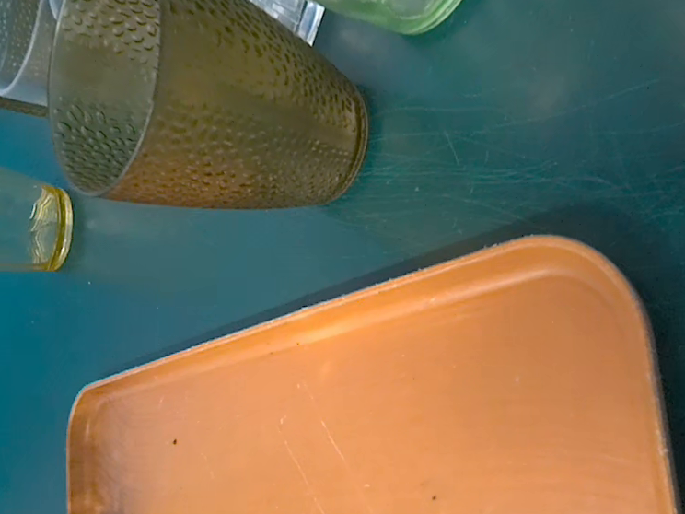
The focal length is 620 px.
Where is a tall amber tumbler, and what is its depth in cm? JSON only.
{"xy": [201, 109], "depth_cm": 18.6}
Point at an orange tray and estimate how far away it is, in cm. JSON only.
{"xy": [385, 477], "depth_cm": 23.4}
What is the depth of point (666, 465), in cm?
15.8
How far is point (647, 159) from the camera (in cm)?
17.9
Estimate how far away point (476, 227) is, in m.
0.218
